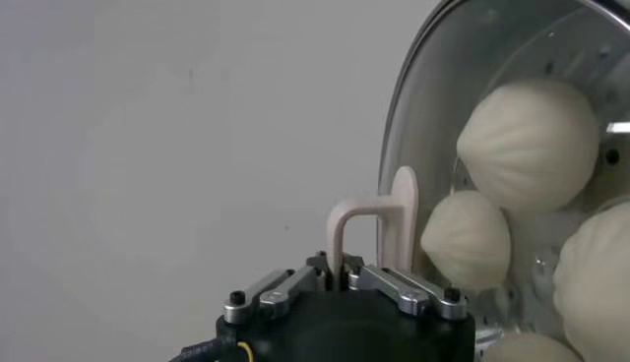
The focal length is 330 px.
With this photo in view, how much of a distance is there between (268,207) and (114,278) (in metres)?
0.27

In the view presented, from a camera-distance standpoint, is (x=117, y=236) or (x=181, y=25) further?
(x=117, y=236)

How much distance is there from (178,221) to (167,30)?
272mm

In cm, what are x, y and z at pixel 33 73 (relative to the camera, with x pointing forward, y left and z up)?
(45.7, 39.9, 16.0)

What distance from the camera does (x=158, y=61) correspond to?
45.3 cm

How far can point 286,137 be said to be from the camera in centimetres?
47.3

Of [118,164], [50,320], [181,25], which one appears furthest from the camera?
[50,320]

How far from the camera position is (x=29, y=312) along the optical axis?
1.677ft

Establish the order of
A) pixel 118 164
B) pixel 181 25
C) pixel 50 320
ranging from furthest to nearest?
pixel 50 320, pixel 118 164, pixel 181 25

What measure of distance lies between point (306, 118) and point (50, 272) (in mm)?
464

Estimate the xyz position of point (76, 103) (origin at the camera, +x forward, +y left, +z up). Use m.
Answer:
(0.463, 0.344, 0.119)

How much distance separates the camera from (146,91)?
0.46m

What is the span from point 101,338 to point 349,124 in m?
0.52

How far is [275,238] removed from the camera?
497 mm

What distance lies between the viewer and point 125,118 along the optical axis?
46.6cm

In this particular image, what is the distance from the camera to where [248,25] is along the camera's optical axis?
447 mm

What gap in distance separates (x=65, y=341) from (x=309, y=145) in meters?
0.50

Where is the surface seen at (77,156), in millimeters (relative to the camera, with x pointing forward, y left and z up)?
(474, 351, 43)

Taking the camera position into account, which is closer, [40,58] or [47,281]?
[40,58]

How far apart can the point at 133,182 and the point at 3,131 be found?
0.652ft

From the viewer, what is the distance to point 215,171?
0.48m

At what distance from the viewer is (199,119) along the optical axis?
1.527ft

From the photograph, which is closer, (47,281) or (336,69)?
(336,69)
